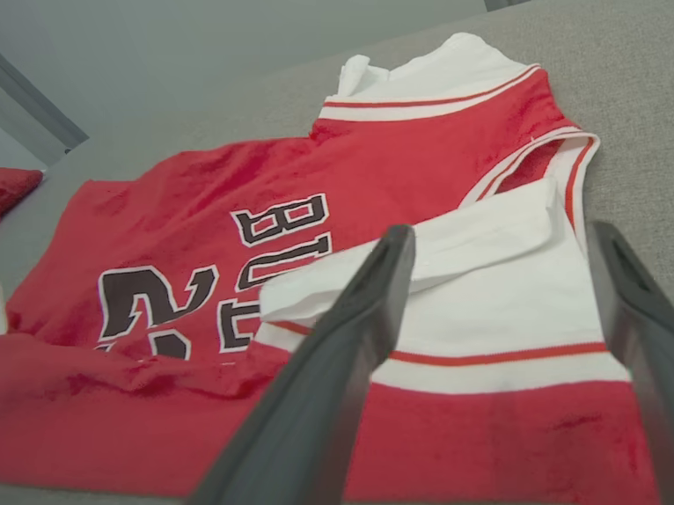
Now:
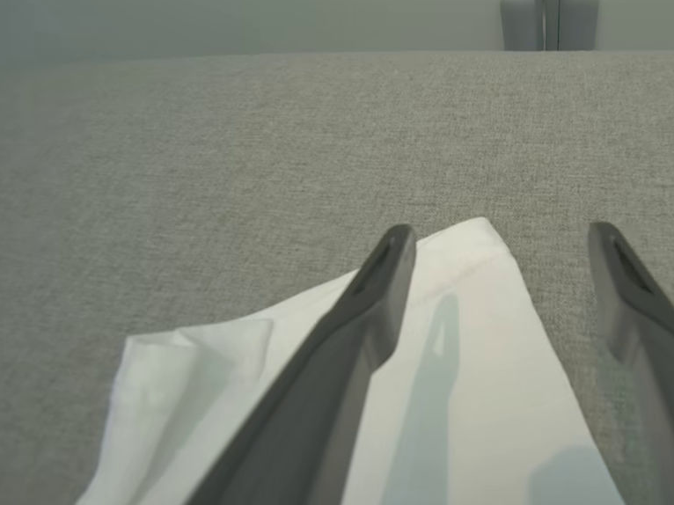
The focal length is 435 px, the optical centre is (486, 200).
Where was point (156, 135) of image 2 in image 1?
[321, 63]
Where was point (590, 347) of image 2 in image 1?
[507, 46]
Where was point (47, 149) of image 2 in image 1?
[269, 81]
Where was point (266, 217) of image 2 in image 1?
[379, 61]
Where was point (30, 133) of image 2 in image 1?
[256, 82]
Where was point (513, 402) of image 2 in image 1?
[479, 61]
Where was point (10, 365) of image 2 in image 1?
[283, 117]
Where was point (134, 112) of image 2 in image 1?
[306, 63]
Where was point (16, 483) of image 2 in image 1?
[297, 131]
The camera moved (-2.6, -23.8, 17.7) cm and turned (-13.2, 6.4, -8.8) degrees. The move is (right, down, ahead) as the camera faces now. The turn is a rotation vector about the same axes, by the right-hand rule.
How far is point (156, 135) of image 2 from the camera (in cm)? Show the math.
In image 1: (321, 63)
Lens distortion: too large to triangulate
Estimated depth ≈ 21.0 cm
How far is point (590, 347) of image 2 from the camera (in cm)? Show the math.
In image 1: (507, 46)
Lens distortion: small
Corrected for the turn = (507, 46) rotated by (13.2, -6.4, 8.8) degrees = (492, -76)
Parallax in y = -76 - 347 = -423 px
Pixels from centre = -76 - 200 = -276 px
Depth = (focal length · move down - pixels from centre · move ahead) / parallax = (435 · (-23.8) - (-276) · 17.7) / (-423) = (-10353 - (-4885.2)) / (-423) = -5467.8 / (-423) = 12.9 cm
